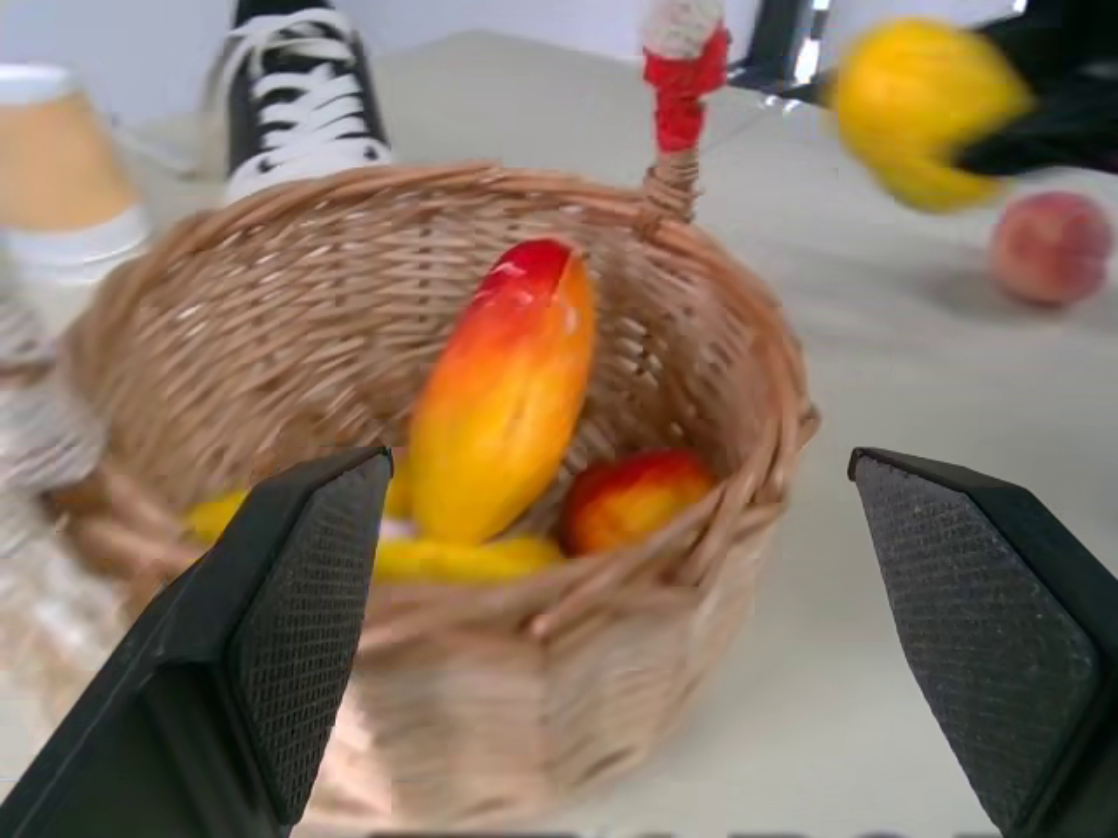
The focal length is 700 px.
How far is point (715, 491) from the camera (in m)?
0.140
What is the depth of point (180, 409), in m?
0.220
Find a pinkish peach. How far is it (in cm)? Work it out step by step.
Position in the image: (1047, 247)
Edge pixels: (1051, 191), (1051, 306)
Apparent size = 306 - 191 = 115 px
True size ≈ 6.5 cm
Distance from the camera = focal length × true size / apparent size = 700 × 6.5 / 115 = 39.6 cm
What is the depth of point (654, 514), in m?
0.200
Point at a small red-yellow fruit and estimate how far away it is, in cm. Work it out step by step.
Position in the image: (634, 496)
Edge pixels: (563, 523), (713, 476)
Apparent size = √((713 - 563)² + (523 - 476)²) = 157 px
True size ≈ 4.8 cm
Distance from the camera = focal length × true size / apparent size = 700 × 4.8 / 157 = 21.4 cm
